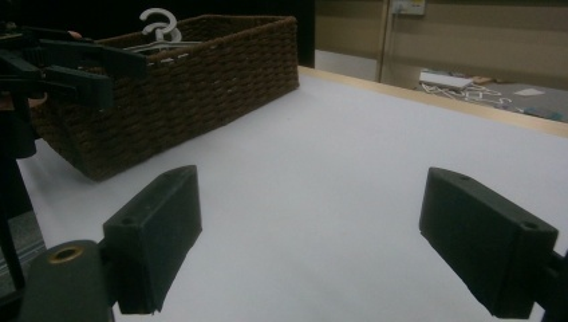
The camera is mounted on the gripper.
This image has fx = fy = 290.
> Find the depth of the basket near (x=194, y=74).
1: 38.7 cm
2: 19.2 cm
1: 38.7 cm
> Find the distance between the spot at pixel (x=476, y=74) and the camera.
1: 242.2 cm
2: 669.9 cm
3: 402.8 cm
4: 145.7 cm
4: 145.7 cm
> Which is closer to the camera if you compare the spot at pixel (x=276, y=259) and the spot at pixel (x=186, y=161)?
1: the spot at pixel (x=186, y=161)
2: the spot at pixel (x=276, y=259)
2: the spot at pixel (x=276, y=259)
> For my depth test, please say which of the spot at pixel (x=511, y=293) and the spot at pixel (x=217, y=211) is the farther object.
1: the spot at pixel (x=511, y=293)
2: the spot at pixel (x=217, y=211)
2: the spot at pixel (x=217, y=211)
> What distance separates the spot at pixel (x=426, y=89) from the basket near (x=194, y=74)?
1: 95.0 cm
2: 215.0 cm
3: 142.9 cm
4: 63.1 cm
2: 215.0 cm
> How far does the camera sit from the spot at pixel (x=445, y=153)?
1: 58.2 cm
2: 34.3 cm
2: 34.3 cm
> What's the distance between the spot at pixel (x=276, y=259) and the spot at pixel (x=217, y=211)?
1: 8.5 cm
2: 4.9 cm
1: 8.5 cm
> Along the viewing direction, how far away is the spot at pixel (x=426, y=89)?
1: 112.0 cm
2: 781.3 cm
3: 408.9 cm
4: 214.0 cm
4: 214.0 cm
